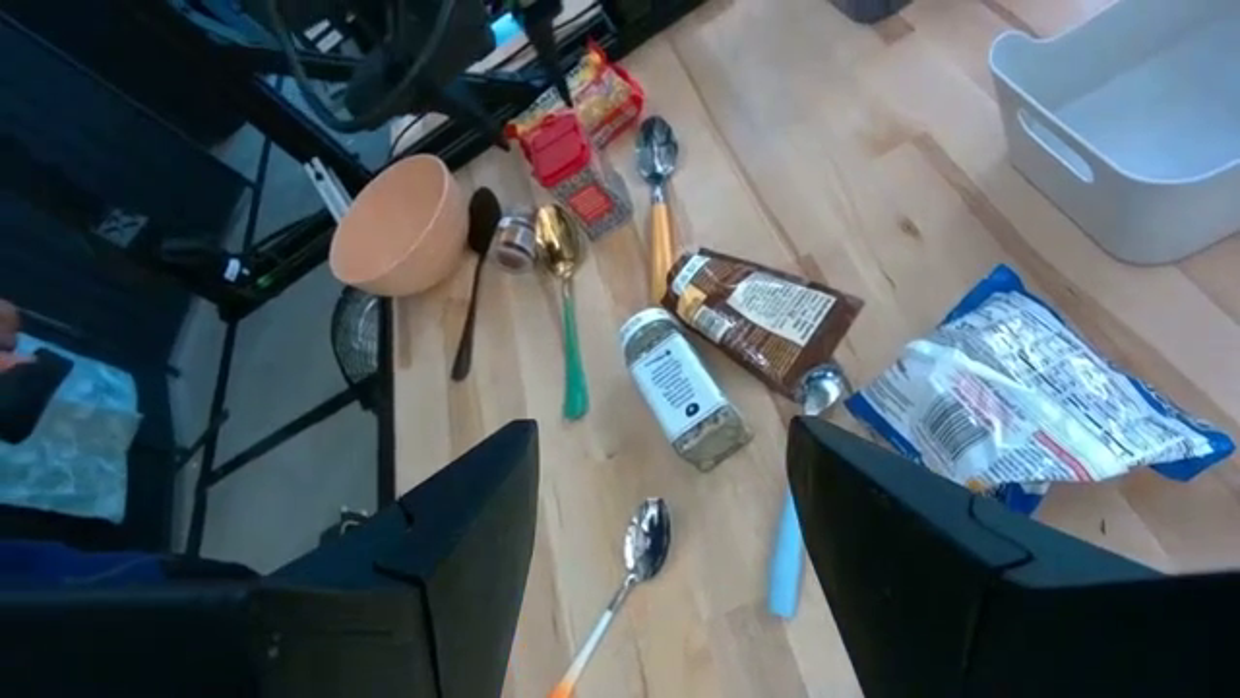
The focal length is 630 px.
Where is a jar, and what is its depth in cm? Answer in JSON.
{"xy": [708, 433], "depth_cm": 37.4}
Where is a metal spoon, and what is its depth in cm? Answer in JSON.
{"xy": [648, 536], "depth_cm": 38.4}
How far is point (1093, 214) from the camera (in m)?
0.333
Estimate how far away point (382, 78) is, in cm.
40.9
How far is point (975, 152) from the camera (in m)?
0.414
